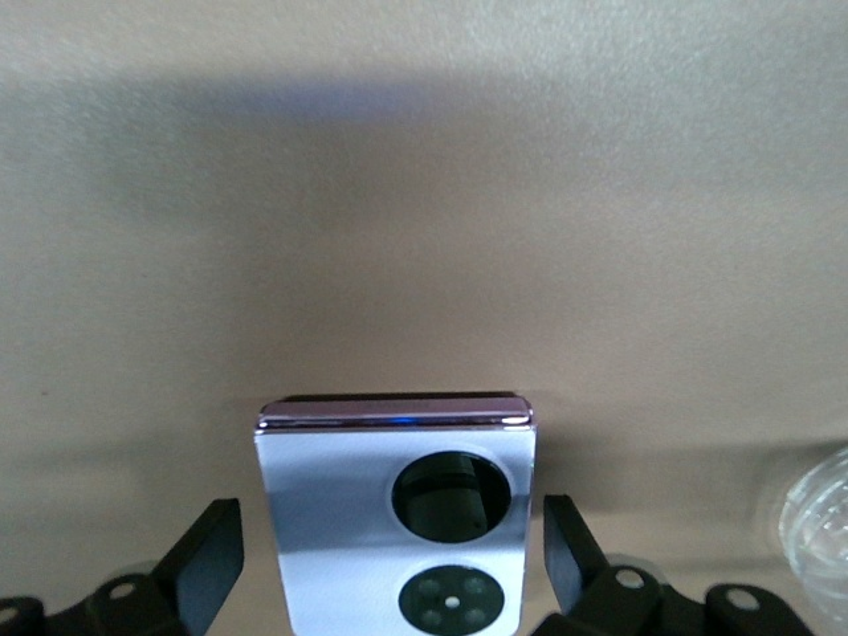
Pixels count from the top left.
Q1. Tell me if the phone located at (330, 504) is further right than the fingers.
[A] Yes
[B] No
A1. [B] No

